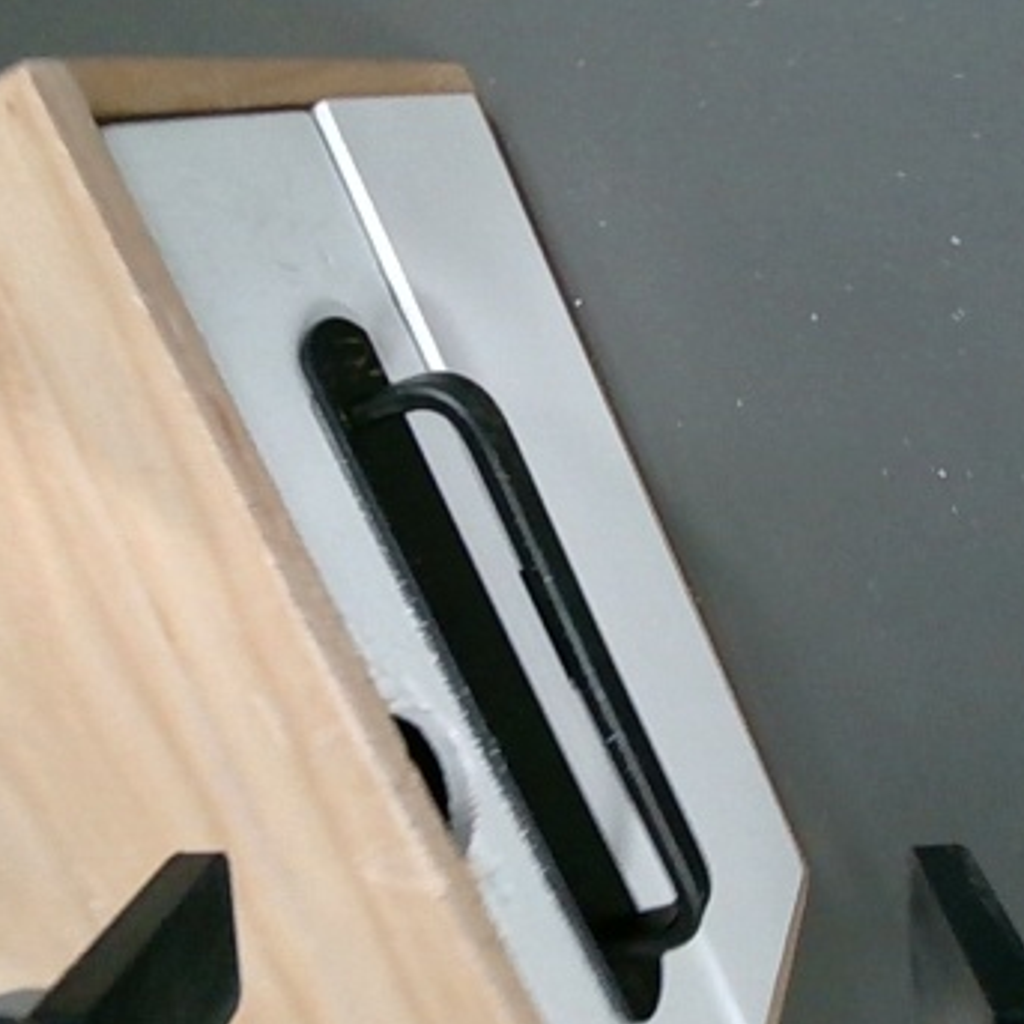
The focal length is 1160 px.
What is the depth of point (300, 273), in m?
0.28
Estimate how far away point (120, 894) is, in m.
0.28
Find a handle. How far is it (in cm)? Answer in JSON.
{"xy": [371, 407], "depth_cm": 27.6}
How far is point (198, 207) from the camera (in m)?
0.25
